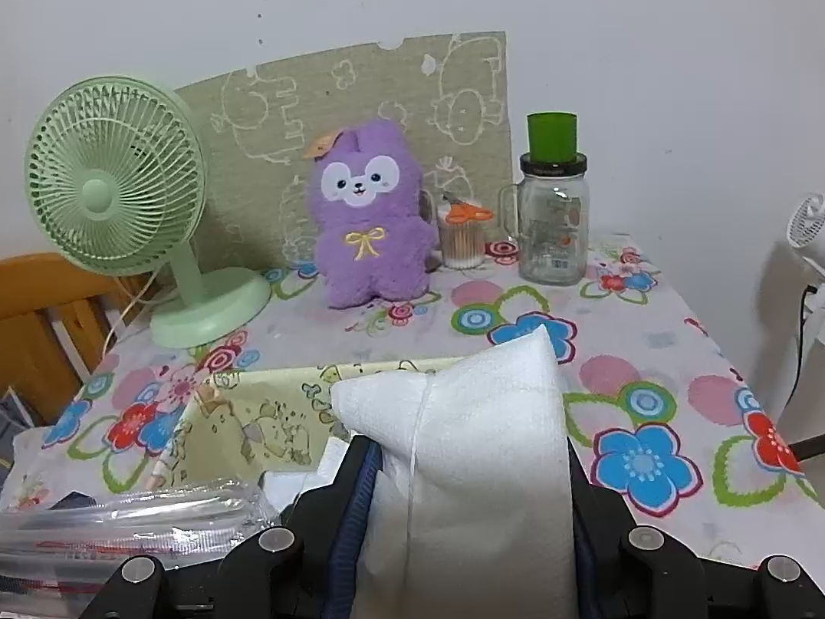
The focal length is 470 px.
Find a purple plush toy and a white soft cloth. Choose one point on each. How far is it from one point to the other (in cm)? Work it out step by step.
Purple plush toy: at (363, 197), depth: about 49.3 cm
White soft cloth: at (482, 584), depth: about 8.3 cm
Difference in the image plane: about 22.3 cm
Depth difference = 49.3 - 8.3 = 41.0 cm
Distance = sqrt(difference in the image plane^2 + depth difference^2) = sqrt(22.3^2 + 41.0^2) = 46.7 cm
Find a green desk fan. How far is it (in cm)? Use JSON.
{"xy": [116, 169], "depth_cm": 33.1}
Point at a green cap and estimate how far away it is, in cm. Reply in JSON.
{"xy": [550, 131], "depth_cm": 43.7}
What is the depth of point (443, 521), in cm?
8.8
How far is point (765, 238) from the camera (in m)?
0.655
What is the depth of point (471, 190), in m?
0.602
